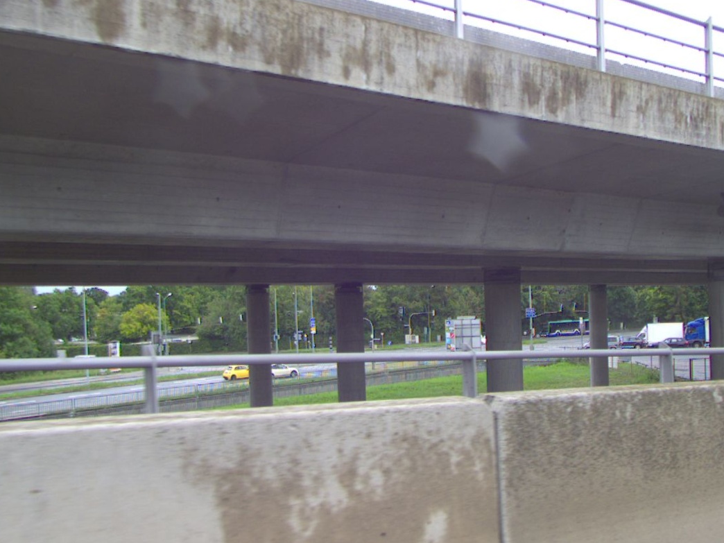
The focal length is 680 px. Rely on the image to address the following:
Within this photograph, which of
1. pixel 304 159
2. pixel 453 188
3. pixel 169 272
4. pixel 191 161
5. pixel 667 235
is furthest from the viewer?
pixel 169 272

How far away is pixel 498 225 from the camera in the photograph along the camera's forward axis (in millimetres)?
12442

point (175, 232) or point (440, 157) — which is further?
point (440, 157)

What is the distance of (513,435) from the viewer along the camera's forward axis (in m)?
3.28

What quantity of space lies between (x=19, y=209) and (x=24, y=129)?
3.01 feet

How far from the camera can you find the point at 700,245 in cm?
1574

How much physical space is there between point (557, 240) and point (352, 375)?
54.0ft

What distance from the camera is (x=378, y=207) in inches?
431

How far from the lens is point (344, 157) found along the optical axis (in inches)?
393

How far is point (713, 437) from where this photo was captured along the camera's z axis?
414 cm

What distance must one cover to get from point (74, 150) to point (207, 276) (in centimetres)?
1718

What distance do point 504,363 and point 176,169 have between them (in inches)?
618

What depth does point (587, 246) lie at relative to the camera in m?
13.9

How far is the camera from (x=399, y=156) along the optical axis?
1016 centimetres

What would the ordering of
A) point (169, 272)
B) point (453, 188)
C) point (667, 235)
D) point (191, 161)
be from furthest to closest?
point (169, 272)
point (667, 235)
point (453, 188)
point (191, 161)

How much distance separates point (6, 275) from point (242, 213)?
15443mm

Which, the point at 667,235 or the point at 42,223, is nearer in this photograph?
the point at 42,223

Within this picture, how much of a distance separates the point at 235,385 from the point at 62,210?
53.0 metres

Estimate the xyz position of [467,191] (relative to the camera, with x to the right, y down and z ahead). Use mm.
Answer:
(1787, -1292, 11807)

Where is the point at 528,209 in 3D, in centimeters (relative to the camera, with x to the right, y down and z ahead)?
(306, -108, 1272)

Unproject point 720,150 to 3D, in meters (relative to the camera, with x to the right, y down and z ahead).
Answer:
(5.09, -1.64, 9.96)

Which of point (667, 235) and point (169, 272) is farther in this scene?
point (169, 272)

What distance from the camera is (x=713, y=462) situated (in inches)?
163
